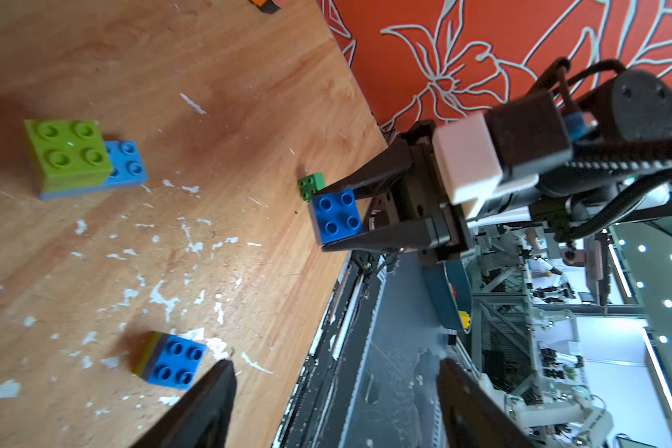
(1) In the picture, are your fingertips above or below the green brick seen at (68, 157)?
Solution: The fingertips appear below the green brick seen at (68, 157) in the picture.
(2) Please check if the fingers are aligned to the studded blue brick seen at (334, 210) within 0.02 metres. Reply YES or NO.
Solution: YES
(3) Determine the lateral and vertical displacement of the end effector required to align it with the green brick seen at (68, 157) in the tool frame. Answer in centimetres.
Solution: You'd move 16.1 centimetres to the left and 5.1 centimetres up.
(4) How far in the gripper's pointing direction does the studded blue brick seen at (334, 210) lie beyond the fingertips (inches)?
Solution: 4.7 inches ahead.
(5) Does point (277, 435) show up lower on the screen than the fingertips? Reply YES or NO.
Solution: YES.
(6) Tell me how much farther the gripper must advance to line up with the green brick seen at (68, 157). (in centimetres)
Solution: I'd say 9.5 centimetres.
